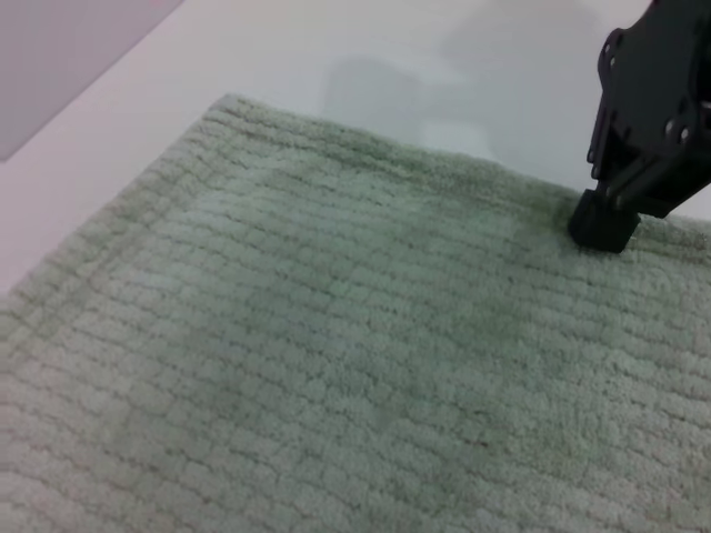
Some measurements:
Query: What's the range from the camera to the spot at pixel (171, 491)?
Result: 214 mm
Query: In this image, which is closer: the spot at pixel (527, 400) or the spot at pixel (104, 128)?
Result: the spot at pixel (527, 400)
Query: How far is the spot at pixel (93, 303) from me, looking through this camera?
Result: 263 mm
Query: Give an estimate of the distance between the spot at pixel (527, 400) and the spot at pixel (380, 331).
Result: 56 mm
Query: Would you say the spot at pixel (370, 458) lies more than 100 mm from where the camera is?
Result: yes
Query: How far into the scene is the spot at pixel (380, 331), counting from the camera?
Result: 247 mm
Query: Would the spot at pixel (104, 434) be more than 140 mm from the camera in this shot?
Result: yes
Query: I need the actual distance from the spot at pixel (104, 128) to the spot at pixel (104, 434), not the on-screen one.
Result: 177 mm
